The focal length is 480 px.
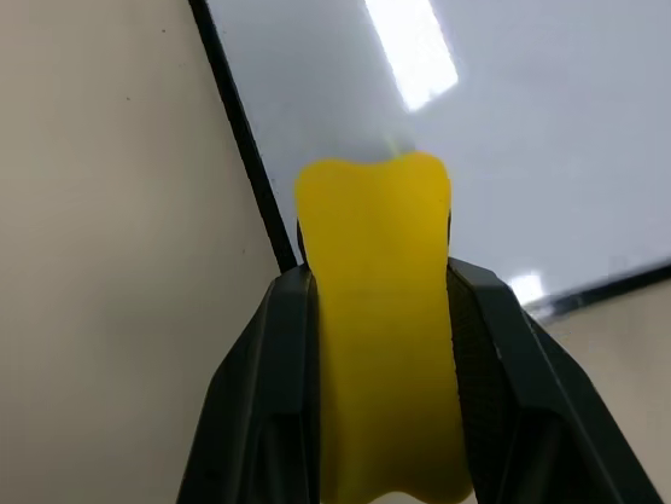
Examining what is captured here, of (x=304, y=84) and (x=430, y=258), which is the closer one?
(x=430, y=258)

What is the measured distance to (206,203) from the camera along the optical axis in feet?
0.398

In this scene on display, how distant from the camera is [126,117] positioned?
4.59 inches

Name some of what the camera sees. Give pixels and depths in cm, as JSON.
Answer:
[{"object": "yellow eraser", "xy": [377, 311], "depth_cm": 8.7}]

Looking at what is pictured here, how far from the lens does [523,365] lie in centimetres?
6.6

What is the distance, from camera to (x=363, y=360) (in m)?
0.085

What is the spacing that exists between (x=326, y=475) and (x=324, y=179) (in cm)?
5.3

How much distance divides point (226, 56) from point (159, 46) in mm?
18

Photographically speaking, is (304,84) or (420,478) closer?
(420,478)

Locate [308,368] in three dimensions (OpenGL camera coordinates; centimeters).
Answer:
(-0.4, -1.6, -6.8)

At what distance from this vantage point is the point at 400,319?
0.086 m

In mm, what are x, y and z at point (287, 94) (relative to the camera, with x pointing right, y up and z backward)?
(-12, 39, -118)

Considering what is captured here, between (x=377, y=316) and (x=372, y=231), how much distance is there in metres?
0.016

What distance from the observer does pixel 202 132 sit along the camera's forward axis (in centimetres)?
12.2

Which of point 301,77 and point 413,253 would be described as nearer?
point 413,253

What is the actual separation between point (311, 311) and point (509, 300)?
3.2 cm

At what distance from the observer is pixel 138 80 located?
118 mm

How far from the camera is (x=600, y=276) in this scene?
0.119 metres
